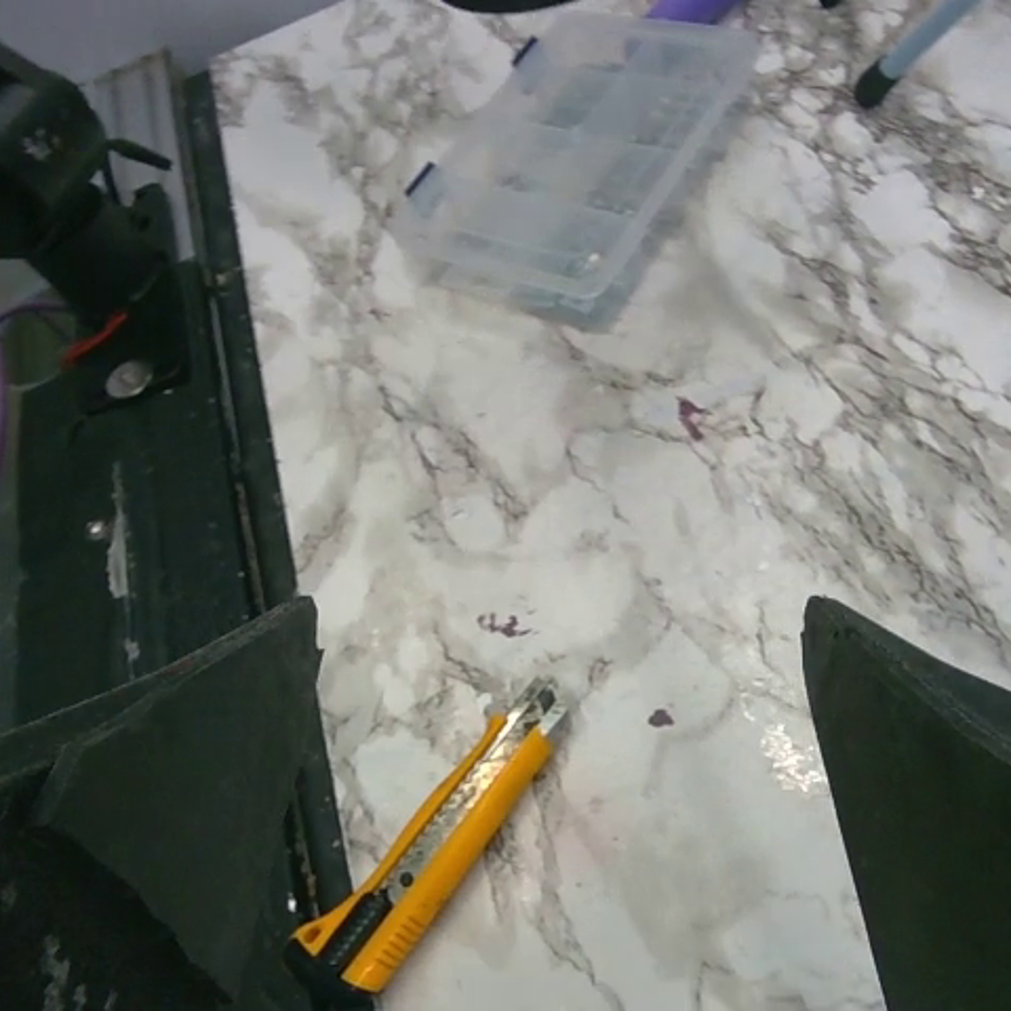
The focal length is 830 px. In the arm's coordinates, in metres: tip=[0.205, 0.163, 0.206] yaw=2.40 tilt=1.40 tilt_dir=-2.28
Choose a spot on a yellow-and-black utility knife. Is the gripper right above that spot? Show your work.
Yellow-and-black utility knife: pixel (352, 948)
Going straight down, the gripper lands at: (676, 817)
Error right in the image ≈ -0.119 m
Error up in the image ≈ -0.044 m
Image right, in the arm's axes = (cos(yaw), sin(yaw)) = (cos(2.40), sin(2.40)) = (-0.737, 0.675)
Image up, in the arm's axes = (-sin(yaw), cos(yaw)) = (-0.675, -0.737)
Move = error right × image right + error up × image up = -0.119 × (-0.737, 0.675) + (-0.044) × (-0.675, -0.737) = (0.117, -0.048) m
New position = tip + move = (0.205, 0.163) + (0.117, -0.048) = (0.322, 0.115) m
Length of the move = √(0.117² + (-0.048)²) = 0.126 m
Lined up (within 0.02 m)? 0.126 ≥ 0.02, so no
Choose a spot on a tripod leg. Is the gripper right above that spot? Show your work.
Tripod leg: pixel (875, 83)
Going straight down, the gripper lands at: (676, 817)
Error right in the image ≈ 0.141 m
Error up in the image ≈ 0.384 m
Image right, in the arm's axes = (cos(yaw), sin(yaw)) = (cos(2.40), sin(2.40)) = (-0.737, 0.675)
Image up, in the arm's axes = (-sin(yaw), cos(yaw)) = (-0.675, -0.737)
Move = error right × image right + error up × image up = 0.141 × (-0.737, 0.675) + 0.384 × (-0.675, -0.737) = (-0.363, -0.188) m
New position = tip + move = (0.205, 0.163) + (-0.363, -0.188) = (-0.158, -0.025) m
Length of the move = √((-0.363)² + (-0.188)²) = 0.409 m
Lined up (within 0.02 m)? 0.409 ≥ 0.02, so no
